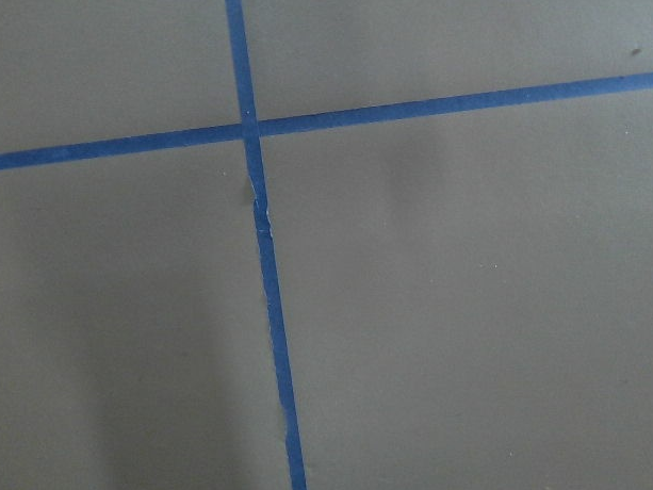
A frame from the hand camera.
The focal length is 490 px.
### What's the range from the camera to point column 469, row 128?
324 mm

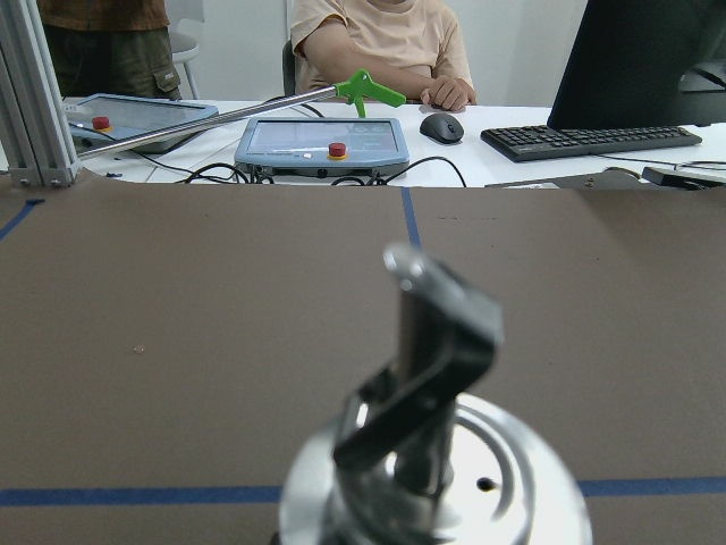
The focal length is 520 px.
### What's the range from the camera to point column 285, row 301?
431 mm

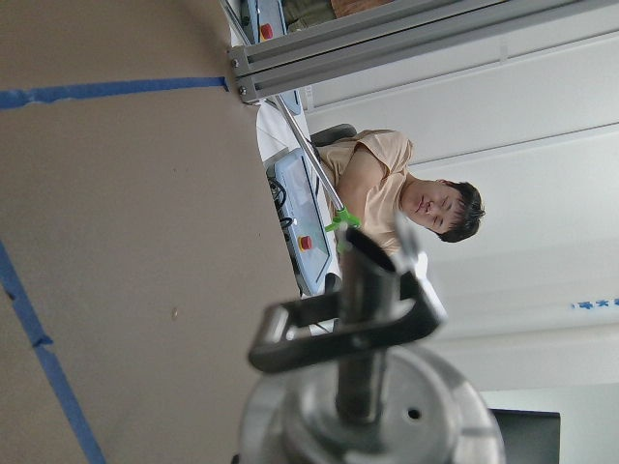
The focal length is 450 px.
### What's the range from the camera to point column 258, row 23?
895 mm

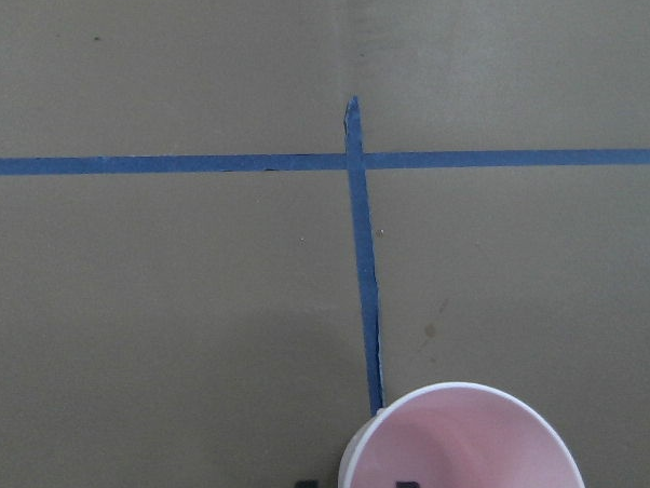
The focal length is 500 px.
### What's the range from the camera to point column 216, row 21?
297 mm

